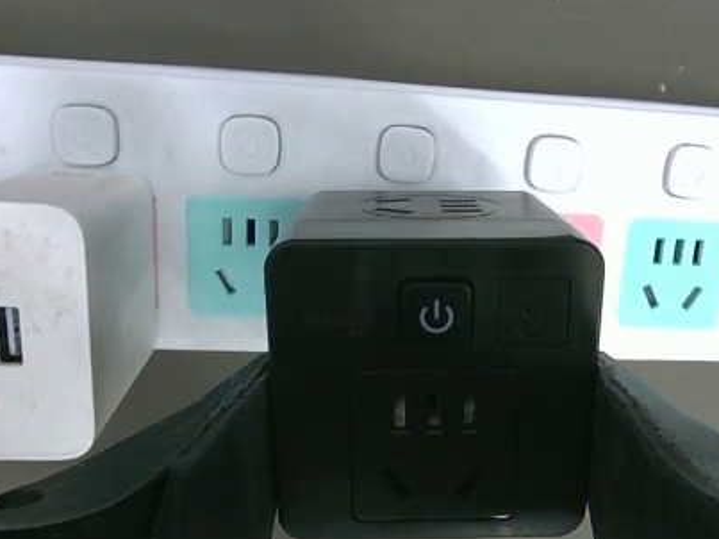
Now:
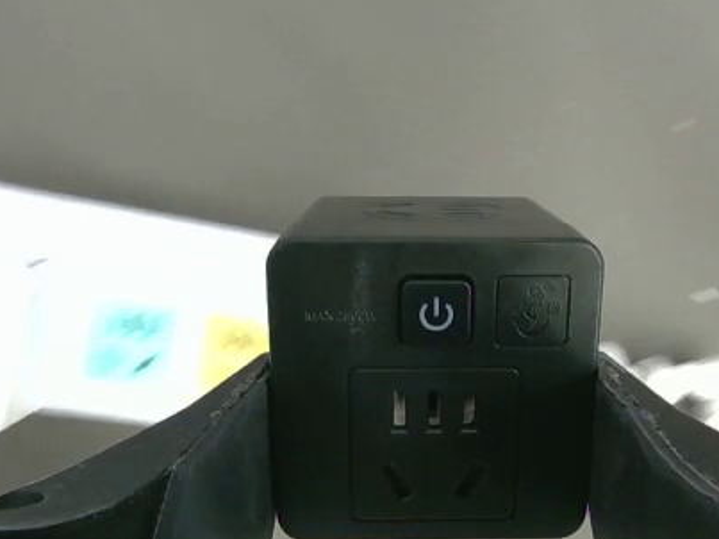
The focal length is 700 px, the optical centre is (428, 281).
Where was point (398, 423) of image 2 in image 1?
moved
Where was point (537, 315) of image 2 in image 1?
moved
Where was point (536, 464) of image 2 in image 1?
moved
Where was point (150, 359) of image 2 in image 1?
hidden
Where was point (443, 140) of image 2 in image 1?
out of view
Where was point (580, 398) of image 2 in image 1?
on the gripper
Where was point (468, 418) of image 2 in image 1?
moved
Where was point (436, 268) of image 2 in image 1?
moved
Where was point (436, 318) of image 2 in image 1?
moved
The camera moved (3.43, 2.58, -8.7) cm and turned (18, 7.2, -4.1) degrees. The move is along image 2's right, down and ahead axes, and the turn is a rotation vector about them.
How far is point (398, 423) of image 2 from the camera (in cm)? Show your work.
Match in image 1: it moved, so can't triangulate
Depth ≈ 12.3 cm
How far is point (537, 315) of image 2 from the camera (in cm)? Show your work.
Match in image 1: it moved, so can't triangulate
Depth ≈ 12.2 cm
